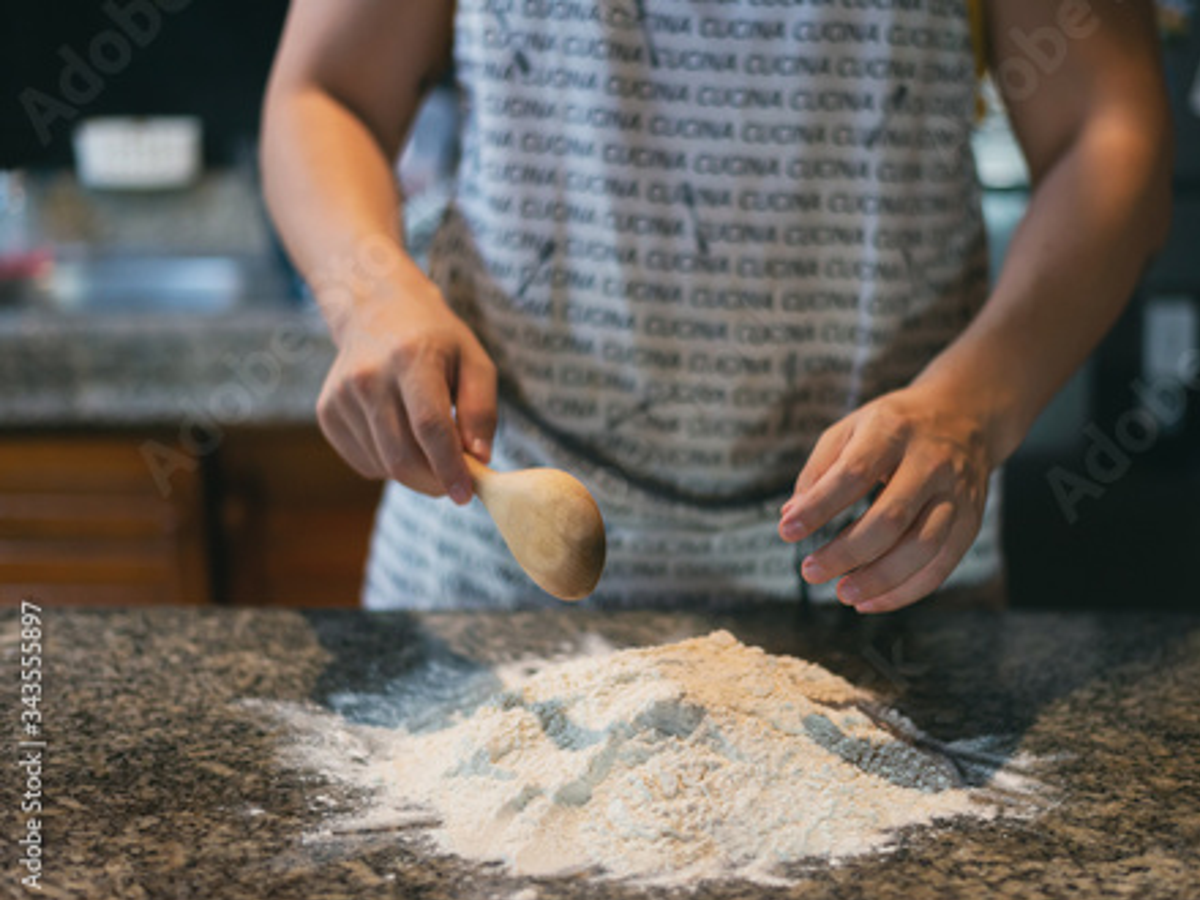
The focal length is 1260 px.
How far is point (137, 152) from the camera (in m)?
2.297
